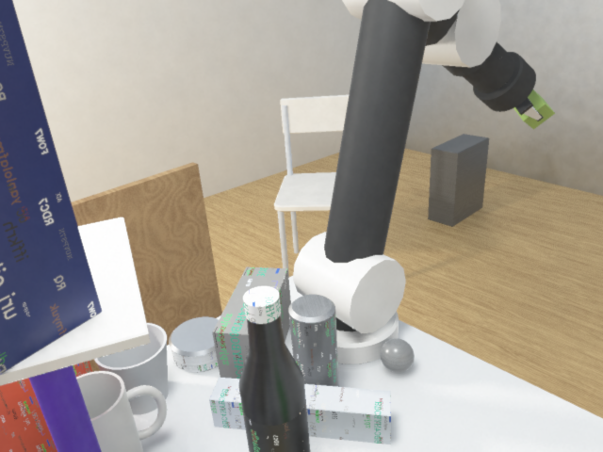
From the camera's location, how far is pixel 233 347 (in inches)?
24.19

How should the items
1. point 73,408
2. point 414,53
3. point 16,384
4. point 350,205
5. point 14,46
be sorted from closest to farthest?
point 14,46 → point 73,408 → point 16,384 → point 414,53 → point 350,205

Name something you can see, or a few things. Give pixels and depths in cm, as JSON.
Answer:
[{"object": "bottle", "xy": [271, 380], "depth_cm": 43.1}, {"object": "ball", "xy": [397, 355], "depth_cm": 63.3}, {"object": "can", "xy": [194, 345], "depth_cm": 67.4}]

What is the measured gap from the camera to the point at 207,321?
72.0 cm

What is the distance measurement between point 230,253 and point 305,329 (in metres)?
2.332

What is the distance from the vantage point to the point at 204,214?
1.093 metres

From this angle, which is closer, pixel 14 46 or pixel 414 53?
pixel 14 46

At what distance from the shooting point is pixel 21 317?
9.58 inches

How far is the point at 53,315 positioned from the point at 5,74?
0.398 feet

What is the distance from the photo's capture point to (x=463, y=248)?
2739 mm

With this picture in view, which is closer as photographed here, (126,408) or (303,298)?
(126,408)

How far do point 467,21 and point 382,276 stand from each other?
351 millimetres

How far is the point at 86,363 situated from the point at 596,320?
2.148 meters

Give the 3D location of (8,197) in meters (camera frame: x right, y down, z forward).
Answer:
(-0.136, -0.013, 0.227)

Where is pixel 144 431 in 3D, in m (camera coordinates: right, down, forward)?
(-0.175, 0.229, 0.553)

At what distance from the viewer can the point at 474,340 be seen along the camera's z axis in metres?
2.064

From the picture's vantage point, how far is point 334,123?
8.105ft

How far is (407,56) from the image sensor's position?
1.894ft
